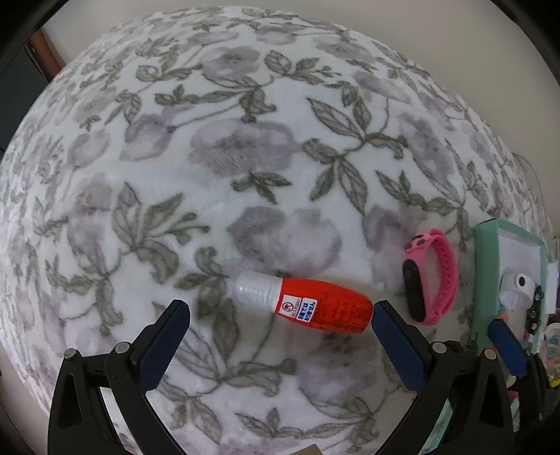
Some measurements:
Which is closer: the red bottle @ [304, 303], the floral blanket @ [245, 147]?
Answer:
The red bottle, it seems.
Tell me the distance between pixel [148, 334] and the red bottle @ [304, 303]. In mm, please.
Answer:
Close to 75 mm.
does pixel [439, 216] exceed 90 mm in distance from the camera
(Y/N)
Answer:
Y
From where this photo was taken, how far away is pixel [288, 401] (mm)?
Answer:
The camera is 109 mm from pixel [288, 401].
